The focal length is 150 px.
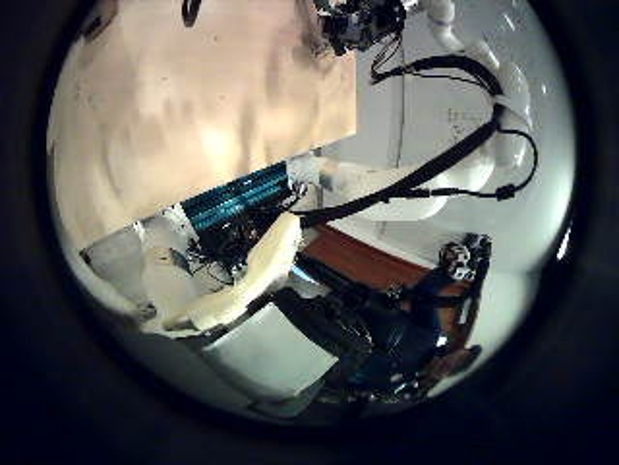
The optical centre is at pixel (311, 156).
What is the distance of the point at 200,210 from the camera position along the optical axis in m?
0.30

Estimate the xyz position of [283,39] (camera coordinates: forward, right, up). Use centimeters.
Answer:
(31.5, -7.4, 30.8)

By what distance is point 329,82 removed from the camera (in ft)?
1.62

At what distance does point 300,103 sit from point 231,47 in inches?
9.33

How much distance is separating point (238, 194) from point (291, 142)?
0.21m

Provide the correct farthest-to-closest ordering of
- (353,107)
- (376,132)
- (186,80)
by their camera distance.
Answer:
(376,132)
(353,107)
(186,80)

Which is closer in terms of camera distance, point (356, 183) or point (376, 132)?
point (356, 183)

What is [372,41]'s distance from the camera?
0.990 feet

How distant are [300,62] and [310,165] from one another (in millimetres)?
307

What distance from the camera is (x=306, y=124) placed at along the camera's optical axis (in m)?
0.45

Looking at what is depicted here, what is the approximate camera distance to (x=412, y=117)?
0.93 meters

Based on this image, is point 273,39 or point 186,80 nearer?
point 186,80

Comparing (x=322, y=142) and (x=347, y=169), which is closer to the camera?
(x=347, y=169)

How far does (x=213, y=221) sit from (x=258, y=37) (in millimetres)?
475

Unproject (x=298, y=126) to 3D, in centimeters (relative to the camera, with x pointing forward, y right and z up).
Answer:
(42.8, -3.8, 8.9)

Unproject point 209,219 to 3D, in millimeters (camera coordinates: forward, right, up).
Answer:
(318, -269, -166)

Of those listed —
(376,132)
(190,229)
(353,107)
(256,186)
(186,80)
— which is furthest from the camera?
(376,132)

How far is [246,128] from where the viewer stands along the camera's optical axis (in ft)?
1.01

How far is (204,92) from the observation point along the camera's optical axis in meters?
0.22

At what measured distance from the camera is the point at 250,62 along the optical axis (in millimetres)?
274

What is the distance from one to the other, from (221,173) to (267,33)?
0.35 m

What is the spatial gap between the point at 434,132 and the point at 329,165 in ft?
3.18

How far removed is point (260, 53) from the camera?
0.28 meters
